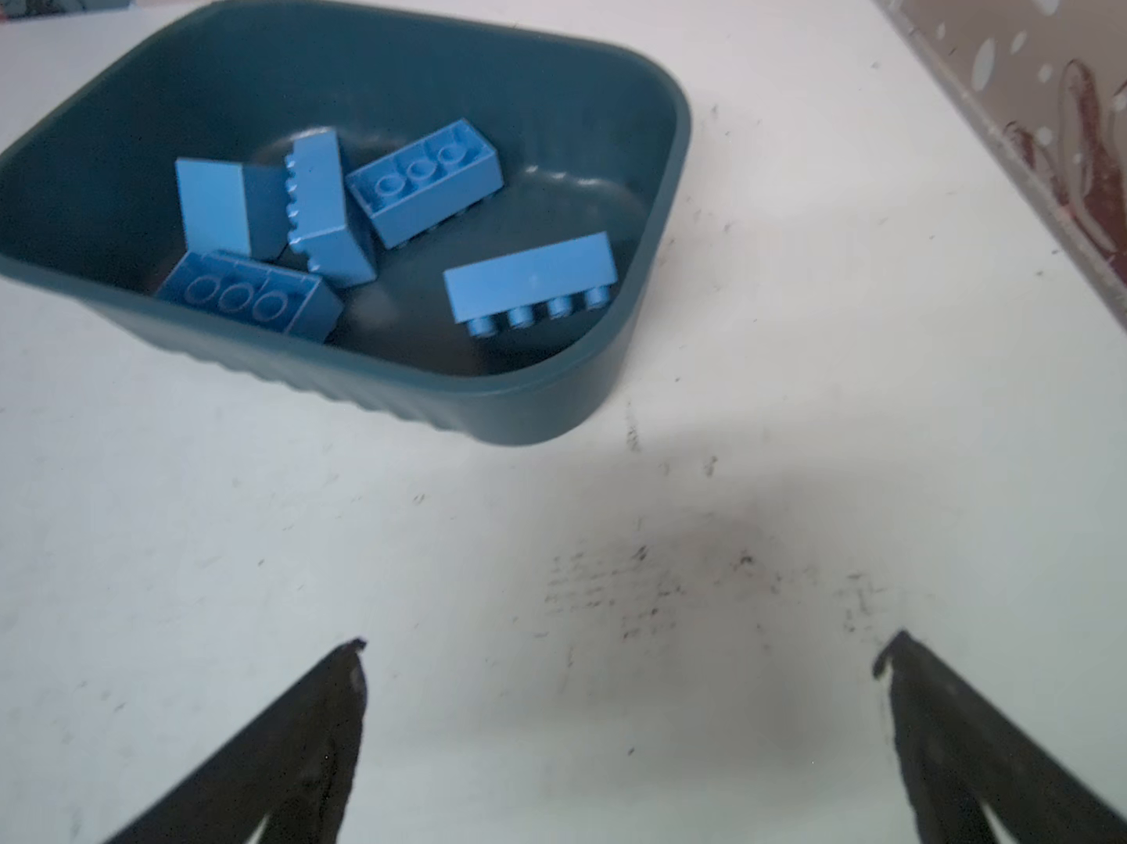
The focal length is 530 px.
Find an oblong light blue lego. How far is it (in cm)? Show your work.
Location: (274, 298)
Edges: (170, 274), (339, 314)
Span in the image = sqrt((339 - 170)**2 + (314 - 274)**2) = 174 px
Real span ~ 7.1 cm
Distance = focal length * real span / span in the image = 530 * 7.1 / 174 = 21.6 cm
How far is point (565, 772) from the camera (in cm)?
15.6
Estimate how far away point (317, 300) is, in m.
0.213
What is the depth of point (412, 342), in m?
0.228
